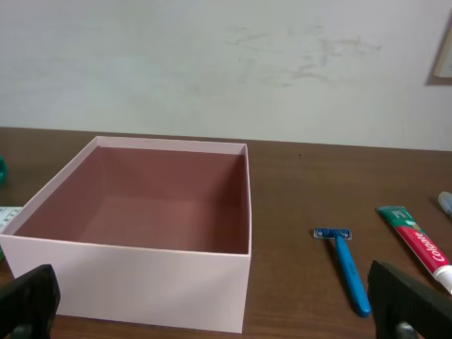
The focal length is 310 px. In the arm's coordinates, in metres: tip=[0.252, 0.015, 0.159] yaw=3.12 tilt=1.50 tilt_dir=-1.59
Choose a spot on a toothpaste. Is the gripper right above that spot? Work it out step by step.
Toothpaste: at (421, 250)
Where the gripper would land: below the image
Error right in the image ≈ 0.235 m
Error up in the image ≈ 0.181 m
Image right, in the arm's axes = (cos(yaw), sin(yaw)) = (cos(3.12), sin(3.12)) = (-1.000, 0.022)
Image up, in the arm's axes = (-sin(yaw), cos(yaw)) = (-0.022, -1.000)
Move = error right × image right + error up × image up = 0.235 × (-1.000, 0.022) + 0.181 × (-0.022, -1.000) = (-0.239, -0.176) m
New position = tip + move = (0.252, 0.015) + (-0.239, -0.176) = (0.013, -0.161) m
Distance to move = √((-0.239)² + (-0.176)²) = 0.297 m
Lined up (within 0.02 m)? 0.297 ≥ 0.02, so no
